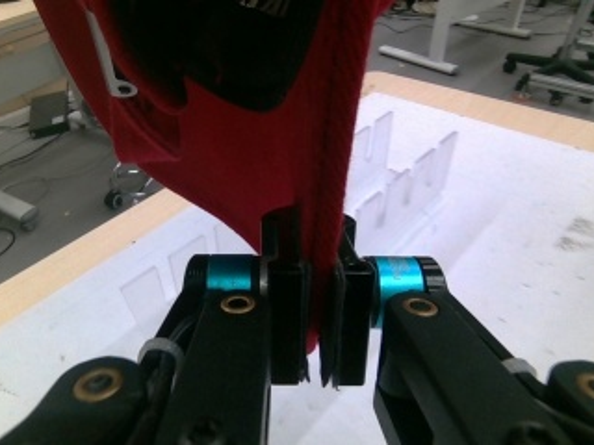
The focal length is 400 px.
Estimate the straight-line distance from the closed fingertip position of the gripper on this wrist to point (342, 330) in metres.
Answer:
0.033

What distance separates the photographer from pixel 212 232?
27.7 cm

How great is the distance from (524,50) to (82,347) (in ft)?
9.094

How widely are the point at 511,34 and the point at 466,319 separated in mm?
3040

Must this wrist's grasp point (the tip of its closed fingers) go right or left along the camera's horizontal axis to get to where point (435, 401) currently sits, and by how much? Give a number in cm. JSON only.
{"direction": "right", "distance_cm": 1.8}

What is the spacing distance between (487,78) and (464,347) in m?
2.418

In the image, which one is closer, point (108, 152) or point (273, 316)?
point (273, 316)

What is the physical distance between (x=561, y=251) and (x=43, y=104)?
2.325 m

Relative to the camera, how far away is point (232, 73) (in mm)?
87

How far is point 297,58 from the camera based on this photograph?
0.252 feet

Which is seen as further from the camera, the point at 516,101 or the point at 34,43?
the point at 516,101

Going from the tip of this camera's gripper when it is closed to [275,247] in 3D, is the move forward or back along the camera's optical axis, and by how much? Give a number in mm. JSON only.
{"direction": "back", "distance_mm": 23}

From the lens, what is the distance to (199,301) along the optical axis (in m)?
0.083

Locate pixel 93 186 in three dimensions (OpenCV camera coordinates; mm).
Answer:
(-795, -141, 1513)

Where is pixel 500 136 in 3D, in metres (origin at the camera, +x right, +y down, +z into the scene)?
(0.230, -0.098, 0.477)

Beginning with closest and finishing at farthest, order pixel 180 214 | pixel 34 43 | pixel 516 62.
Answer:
pixel 180 214
pixel 34 43
pixel 516 62

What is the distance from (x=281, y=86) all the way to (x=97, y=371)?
0.204 ft

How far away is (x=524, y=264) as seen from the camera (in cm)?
33.3

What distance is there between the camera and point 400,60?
7.841 feet

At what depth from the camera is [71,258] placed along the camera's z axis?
370 millimetres

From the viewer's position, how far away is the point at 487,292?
31.3 centimetres

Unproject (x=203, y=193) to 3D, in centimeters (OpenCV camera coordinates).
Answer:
(-3.8, -1.2, 16.2)

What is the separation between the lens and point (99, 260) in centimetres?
36.3

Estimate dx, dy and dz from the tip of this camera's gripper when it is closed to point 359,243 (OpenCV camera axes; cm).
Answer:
(4.6, 0.9, 19.9)

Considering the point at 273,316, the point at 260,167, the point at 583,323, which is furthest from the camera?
the point at 583,323

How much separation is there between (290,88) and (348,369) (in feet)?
0.202

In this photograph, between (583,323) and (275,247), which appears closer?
(275,247)
